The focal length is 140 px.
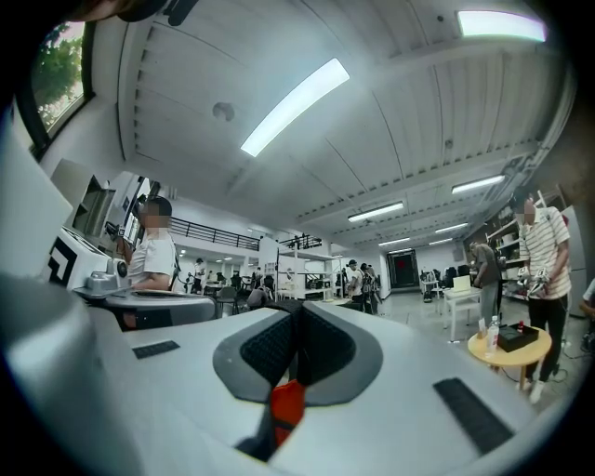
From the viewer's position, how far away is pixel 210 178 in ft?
7.334

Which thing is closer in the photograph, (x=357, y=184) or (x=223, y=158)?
(x=223, y=158)

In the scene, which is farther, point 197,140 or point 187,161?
point 187,161

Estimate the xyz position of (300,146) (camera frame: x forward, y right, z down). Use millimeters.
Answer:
(1696, 4, -1162)

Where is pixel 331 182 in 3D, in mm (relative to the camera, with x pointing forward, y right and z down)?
(2416, 558, -918)

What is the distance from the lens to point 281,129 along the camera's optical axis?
109.5cm

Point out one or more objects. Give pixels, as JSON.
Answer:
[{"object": "orange bag", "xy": [286, 405]}]

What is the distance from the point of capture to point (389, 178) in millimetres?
2173

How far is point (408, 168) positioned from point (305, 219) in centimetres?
253.3

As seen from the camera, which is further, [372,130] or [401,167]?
[401,167]

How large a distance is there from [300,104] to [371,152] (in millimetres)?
1326

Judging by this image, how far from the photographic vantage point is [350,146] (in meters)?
1.658

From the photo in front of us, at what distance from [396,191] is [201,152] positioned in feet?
10.846

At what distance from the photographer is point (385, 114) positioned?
1.152 meters

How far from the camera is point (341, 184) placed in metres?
2.457

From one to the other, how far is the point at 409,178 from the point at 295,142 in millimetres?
2078

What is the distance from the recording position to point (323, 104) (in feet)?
3.753

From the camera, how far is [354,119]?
1281 mm
